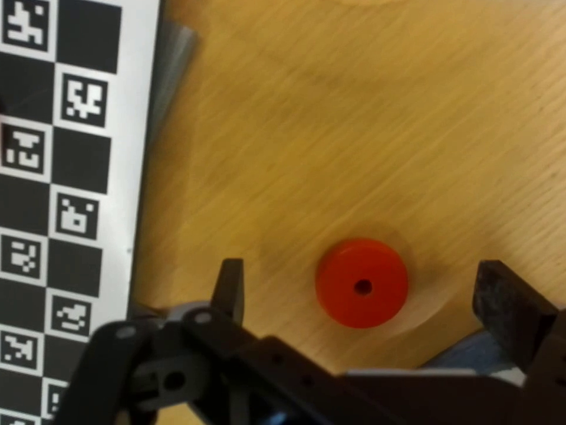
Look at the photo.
The distance between the lens and the orange disc seen at column 351, row 271 is 17 cm.
Looking through the camera, the surface at column 528, row 139 is about 16 cm away.
Seen from the camera, the surface at column 140, row 360 lies at a depth of 10 cm.
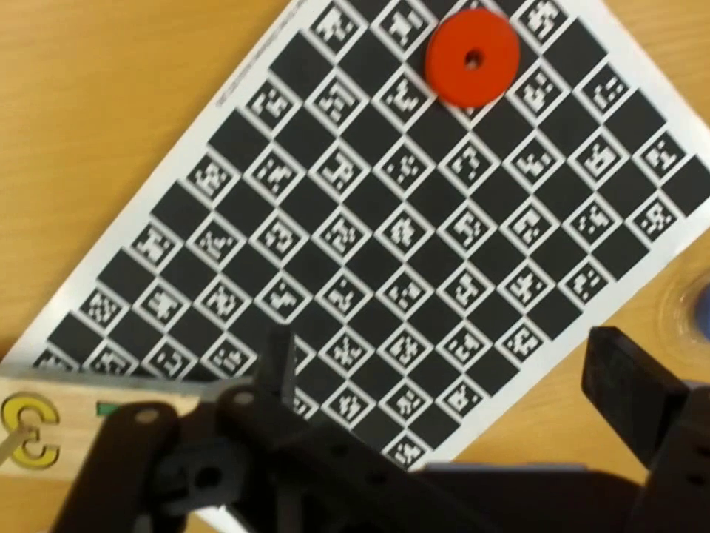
The distance between the lens and the surface at column 234, row 263 is 25 cm.
Looking through the camera, the surface at column 605, row 43 is about 23 cm away.
Seen from the camera, the surface at column 433, row 371 lies at a depth of 26 cm.
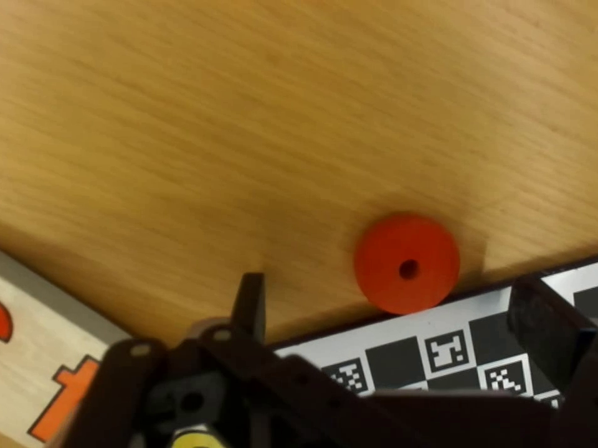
The distance between the lens and the tabletop seen at column 151, row 124 is 15 cm.
Looking through the camera, the surface at column 387, row 353 is about 17 cm away.
Seen from the camera, the surface at column 527, row 281 lies at a depth of 15 cm.
